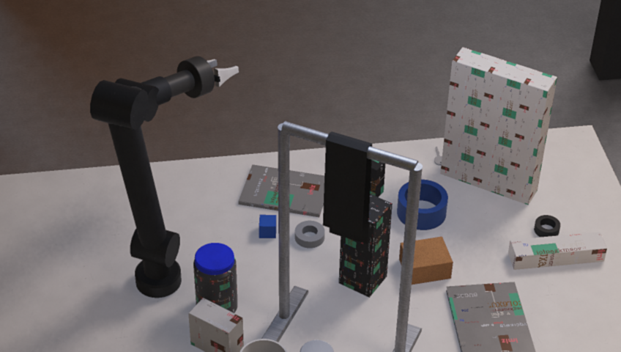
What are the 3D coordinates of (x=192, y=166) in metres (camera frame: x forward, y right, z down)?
(2.806, -0.253, -0.021)

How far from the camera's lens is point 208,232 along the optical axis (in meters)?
2.65

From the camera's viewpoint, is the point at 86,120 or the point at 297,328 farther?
the point at 86,120

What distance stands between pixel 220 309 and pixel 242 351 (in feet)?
0.33

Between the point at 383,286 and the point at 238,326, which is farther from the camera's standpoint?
the point at 383,286

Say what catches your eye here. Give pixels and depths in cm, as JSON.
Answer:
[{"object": "book", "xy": [266, 191], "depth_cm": 273.5}]

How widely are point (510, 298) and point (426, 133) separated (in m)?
1.39

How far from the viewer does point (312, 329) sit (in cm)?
246.3

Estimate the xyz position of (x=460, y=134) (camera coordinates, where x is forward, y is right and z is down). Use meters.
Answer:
(2.699, 0.312, -0.086)

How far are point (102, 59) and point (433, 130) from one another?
1.07 m

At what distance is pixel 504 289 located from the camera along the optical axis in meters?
2.53

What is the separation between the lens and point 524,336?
2.44m

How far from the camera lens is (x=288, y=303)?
244.5 centimetres

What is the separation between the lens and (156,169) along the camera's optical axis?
2.79 m

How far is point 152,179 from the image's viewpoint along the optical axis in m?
2.32

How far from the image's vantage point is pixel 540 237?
2.60 metres

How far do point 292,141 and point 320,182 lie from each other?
3.509 feet
